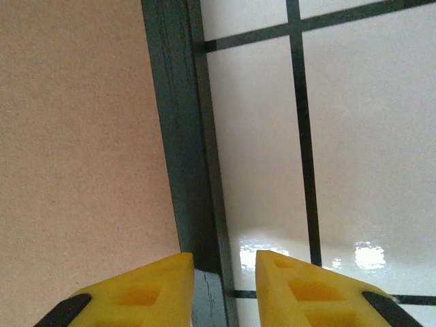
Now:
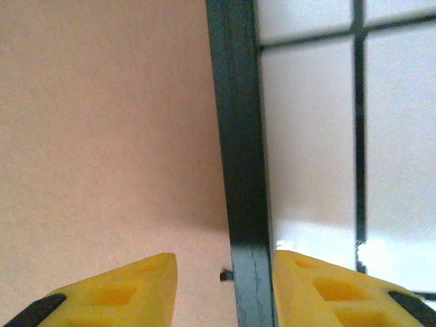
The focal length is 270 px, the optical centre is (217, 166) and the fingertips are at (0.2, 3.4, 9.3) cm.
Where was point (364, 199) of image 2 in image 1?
[315, 209]
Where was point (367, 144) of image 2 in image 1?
[312, 146]
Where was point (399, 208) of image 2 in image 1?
[349, 217]
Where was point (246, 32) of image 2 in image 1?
[184, 33]
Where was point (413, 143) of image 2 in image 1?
[354, 143]
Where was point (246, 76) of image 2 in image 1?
[187, 79]
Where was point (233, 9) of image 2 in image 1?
[169, 10]
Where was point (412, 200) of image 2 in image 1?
[360, 208]
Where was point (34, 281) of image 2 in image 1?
out of view
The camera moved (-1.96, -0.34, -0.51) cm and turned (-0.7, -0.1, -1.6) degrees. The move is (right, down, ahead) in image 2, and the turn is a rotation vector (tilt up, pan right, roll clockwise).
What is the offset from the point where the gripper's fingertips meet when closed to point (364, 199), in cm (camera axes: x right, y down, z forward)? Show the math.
In image 1: (315, 209)
Lens distortion: small
Without the rotation = (315, 209) rotated by (0.7, 0.1, 1.6) degrees = (314, 208)
Shift in x = 314 - 364 = -50 px
Pixels from centre = 314 - 217 = 97 px
Depth = (focal length · move right - pixels from centre · move ahead) / shift = (270 · (-1.96) - 97 · (-0.51)) / (-50) = (-529.2 - (-49.47)) / (-50) = -479.73 / (-50) = 9.6 cm
Right of the camera = (x - centre x) · depth / focal length = (364 - 217) · 9.6 / 270 = 5.2 cm
Down from the camera = (y - centre y) · depth / focal length = (199 - 166) · 9.6 / 270 = 1.2 cm
From the fingertips = (right, down, depth) - fingertips = (5.2, 1.2, 9.6) - (0.2, 3.4, 9.3) = (5.0, -2.2, 0.3) cm
If I closed now, would that point be between the fingertips? no
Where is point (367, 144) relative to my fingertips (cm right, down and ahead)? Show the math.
In image 1: (312, 146)
Lens distortion: small
Without the rotation = (312, 146) rotated by (0.7, 0.1, 1.6) degrees = (313, 145)
Shift in x = 313 - 367 = -54 px
Pixels from centre = 313 - 217 = 96 px
Depth = (focal length · move right - pixels from centre · move ahead) / shift = (270 · (-1.96) - 96 · (-0.51)) / (-54) = (-529.2 - (-48.96)) / (-54) = -480.24 / (-54) = 8.9 cm
Right of the camera = (x - centre x) · depth / focal length = (367 - 217) · 8.9 / 270 = 4.9 cm
Down from the camera = (y - centre y) · depth / focal length = (144 - 166) · 8.9 / 270 = -0.7 cm
From the fingertips = (right, down, depth) - fingertips = (4.9, -0.7, 8.9) - (0.2, 3.4, 9.3) = (4.7, -4.1, -0.4) cm
If I closed now, would that point be between the fingertips? no
